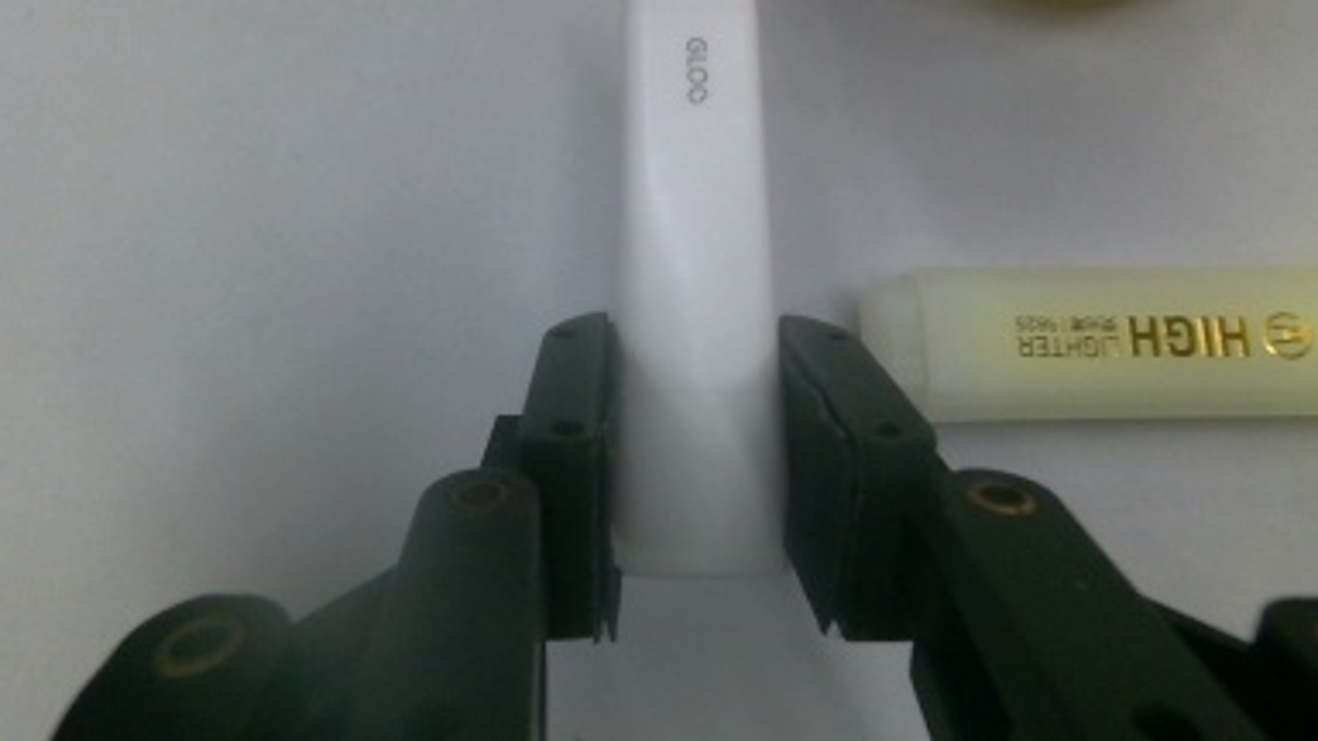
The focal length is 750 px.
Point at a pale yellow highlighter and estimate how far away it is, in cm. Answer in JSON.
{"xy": [1117, 341], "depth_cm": 11.6}
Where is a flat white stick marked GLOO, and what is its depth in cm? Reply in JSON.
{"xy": [691, 241], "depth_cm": 8.3}
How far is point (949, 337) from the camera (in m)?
0.118
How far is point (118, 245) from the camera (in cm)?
13.9
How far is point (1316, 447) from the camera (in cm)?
12.6
